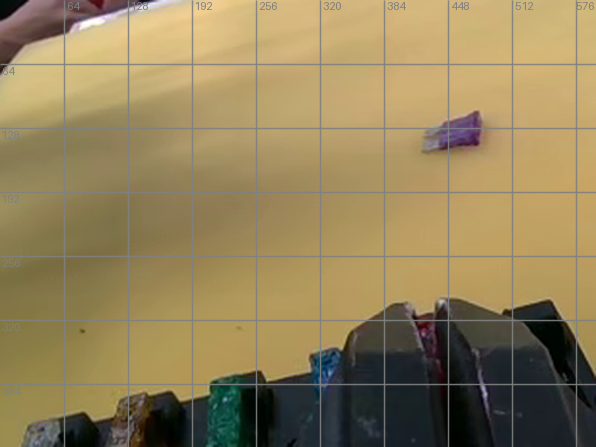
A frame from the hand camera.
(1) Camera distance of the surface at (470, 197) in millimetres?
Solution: 199 mm.
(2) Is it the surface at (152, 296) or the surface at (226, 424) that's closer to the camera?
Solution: The surface at (226, 424).
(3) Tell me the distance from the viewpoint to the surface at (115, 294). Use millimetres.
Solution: 206 mm.
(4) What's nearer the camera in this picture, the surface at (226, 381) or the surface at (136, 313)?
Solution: The surface at (226, 381).
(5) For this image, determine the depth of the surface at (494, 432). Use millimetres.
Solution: 64 mm.
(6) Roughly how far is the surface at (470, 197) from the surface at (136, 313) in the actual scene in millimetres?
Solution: 90 mm.
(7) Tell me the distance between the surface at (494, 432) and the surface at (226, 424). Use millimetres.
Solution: 67 mm.
